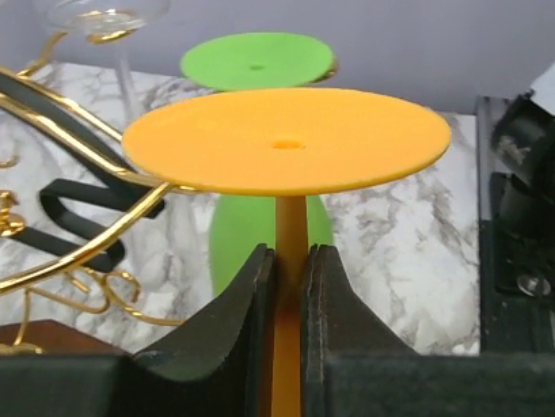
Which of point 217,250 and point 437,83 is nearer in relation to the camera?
point 217,250

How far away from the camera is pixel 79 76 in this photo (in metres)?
0.880

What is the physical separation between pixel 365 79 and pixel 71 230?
2.162 feet

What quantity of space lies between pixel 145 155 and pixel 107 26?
0.751 feet

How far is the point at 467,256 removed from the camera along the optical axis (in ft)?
1.766

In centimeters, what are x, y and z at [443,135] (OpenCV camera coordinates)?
(3.8, -1.7, 11.9)

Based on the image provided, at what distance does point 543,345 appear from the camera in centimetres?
44.5

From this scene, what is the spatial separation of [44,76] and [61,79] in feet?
0.110

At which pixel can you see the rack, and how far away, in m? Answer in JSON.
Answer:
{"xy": [45, 117], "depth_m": 0.211}

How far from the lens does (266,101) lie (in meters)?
0.153

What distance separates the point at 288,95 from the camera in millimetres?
157

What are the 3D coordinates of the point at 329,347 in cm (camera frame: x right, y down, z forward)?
(0.8, 2.1, 8.0)

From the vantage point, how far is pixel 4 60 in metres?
0.877

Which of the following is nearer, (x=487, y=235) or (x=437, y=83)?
(x=487, y=235)

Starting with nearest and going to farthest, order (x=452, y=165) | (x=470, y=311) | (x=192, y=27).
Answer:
(x=470, y=311), (x=452, y=165), (x=192, y=27)

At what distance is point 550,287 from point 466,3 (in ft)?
1.392

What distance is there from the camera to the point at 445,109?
81.5 cm

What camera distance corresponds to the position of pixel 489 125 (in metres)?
0.735
